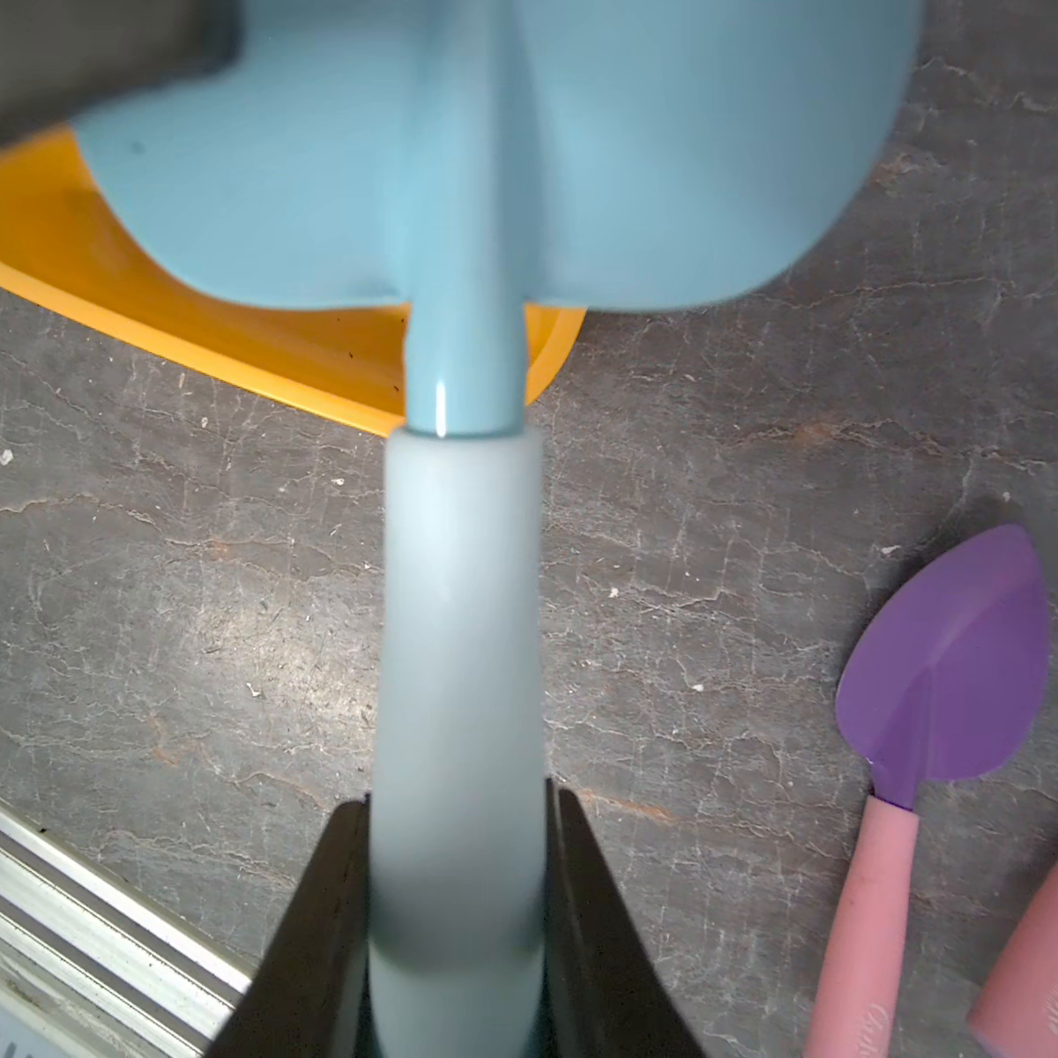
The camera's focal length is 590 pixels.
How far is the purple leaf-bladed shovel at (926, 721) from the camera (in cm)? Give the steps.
Actual span ≈ 17.6 cm
Edge pixels: (826, 950), (1013, 524)
Span in the image = √((1013 − 826)² + (950 − 524)²) = 465 px
Distance from the camera = focal length × actual span / span in the image = 590 × 17.6 / 465 = 22.3 cm
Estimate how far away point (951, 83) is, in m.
0.237
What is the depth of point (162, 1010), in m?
0.302
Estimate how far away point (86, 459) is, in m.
0.293
